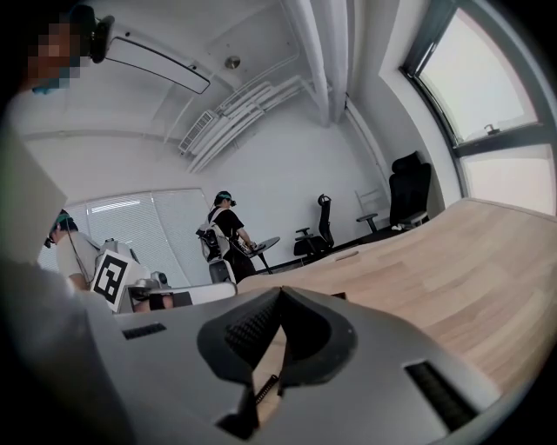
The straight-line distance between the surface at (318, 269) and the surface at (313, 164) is 1.85 m.
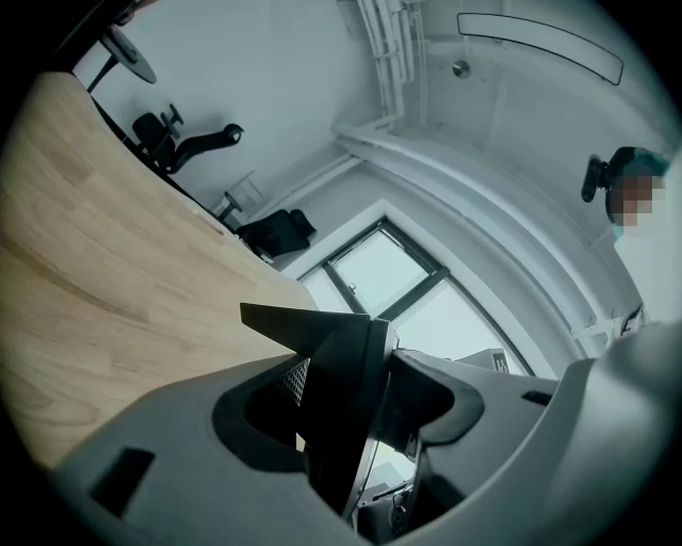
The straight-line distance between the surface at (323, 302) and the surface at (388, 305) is 0.64 m.
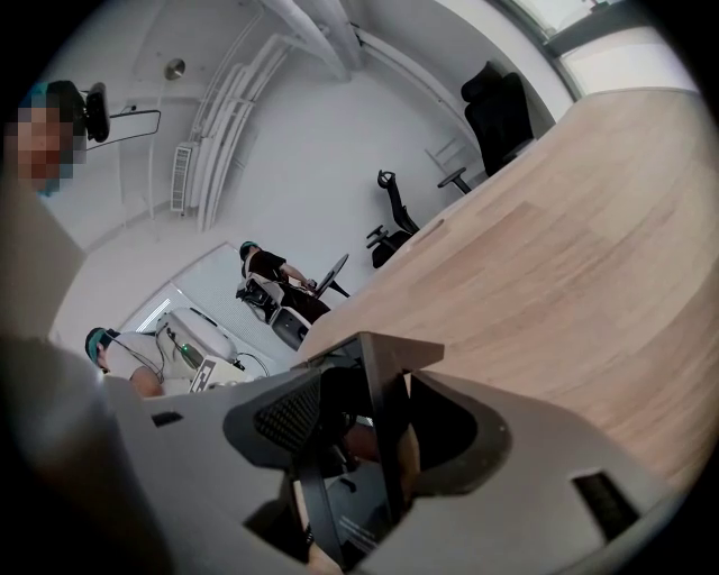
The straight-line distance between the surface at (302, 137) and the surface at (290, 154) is 0.24 m.
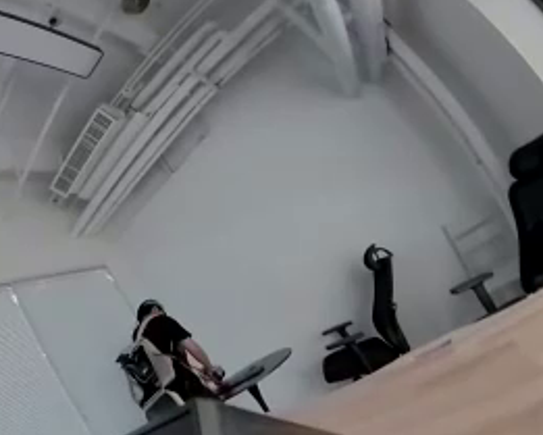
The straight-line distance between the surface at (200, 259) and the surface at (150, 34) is 1.86 m.
